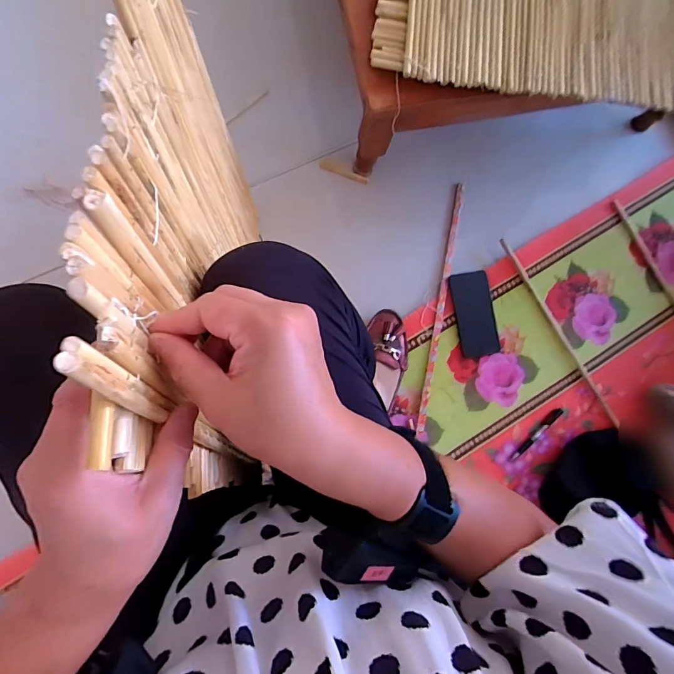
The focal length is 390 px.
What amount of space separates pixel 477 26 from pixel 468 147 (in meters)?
0.217

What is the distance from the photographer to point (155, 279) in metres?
0.237

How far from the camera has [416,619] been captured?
9.12 inches

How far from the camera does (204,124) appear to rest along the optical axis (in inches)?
17.98

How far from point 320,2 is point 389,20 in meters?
0.468

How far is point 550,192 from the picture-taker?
32.87 inches

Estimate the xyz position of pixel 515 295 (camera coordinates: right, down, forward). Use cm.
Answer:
(34.1, -7.9, 75.4)

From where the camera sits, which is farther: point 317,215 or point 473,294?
point 317,215

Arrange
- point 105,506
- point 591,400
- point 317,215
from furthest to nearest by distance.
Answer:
point 317,215, point 591,400, point 105,506

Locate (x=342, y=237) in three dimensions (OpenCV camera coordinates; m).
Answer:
(0.013, -0.219, 0.863)

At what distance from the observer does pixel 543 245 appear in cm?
76.3

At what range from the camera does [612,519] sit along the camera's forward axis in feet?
0.869

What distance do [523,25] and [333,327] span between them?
522 mm

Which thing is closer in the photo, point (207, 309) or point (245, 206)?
point (207, 309)

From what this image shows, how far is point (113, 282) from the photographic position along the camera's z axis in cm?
19.0

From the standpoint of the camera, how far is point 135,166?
0.774ft

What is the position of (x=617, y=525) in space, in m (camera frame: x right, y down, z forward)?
(0.186, 0.125, 0.261)

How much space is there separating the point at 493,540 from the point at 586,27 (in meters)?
0.645

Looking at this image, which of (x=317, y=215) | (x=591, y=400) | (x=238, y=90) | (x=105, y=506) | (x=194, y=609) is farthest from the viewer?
(x=238, y=90)

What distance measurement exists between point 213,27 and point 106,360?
119.3cm

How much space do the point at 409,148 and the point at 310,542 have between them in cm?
71.7

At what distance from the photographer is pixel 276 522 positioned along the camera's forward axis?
354mm

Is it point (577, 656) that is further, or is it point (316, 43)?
point (316, 43)
